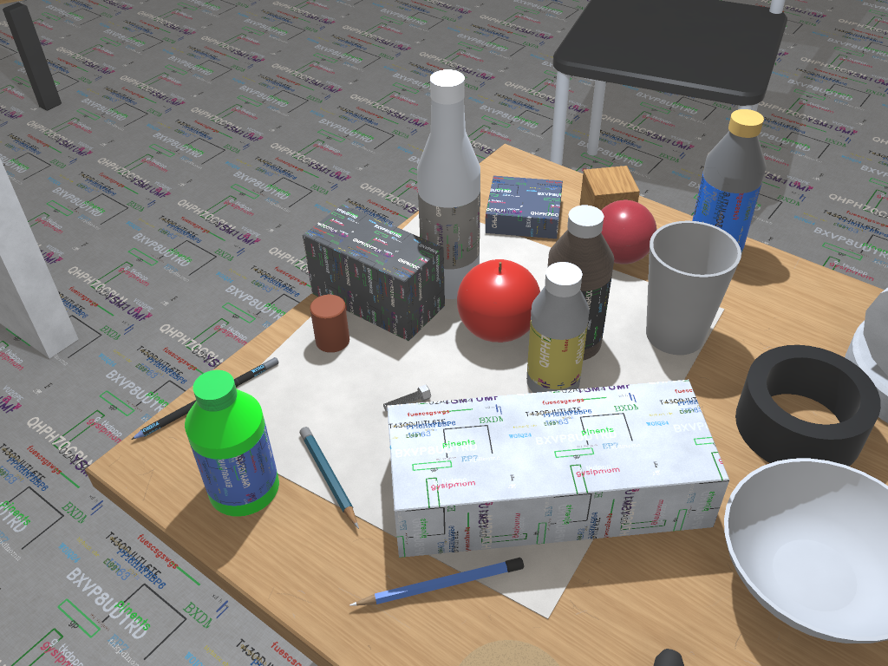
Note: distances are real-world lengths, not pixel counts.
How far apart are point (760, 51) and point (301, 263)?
1121 mm

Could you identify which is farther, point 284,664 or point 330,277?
point 284,664

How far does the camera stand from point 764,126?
2500 mm

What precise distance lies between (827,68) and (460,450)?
2.541 meters

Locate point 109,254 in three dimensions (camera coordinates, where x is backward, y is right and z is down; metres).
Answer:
(-2.136, -0.812, -0.191)

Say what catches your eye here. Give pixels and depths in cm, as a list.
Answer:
- bottle [231,446]: 65.7 cm

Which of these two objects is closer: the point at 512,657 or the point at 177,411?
the point at 512,657

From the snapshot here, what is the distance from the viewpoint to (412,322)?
2.783 feet

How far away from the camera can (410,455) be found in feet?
2.223

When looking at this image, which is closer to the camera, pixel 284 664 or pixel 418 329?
pixel 418 329

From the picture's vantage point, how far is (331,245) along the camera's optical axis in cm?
84.4

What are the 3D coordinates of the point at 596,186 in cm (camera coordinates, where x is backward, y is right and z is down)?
(-95.6, 16.6, -15.9)

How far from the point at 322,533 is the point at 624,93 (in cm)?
222.7

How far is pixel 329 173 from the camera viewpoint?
2.367 meters

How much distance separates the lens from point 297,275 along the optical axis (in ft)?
6.782

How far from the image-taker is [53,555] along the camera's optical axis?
1537 millimetres

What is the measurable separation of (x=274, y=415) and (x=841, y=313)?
56.5cm

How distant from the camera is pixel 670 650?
0.612 m
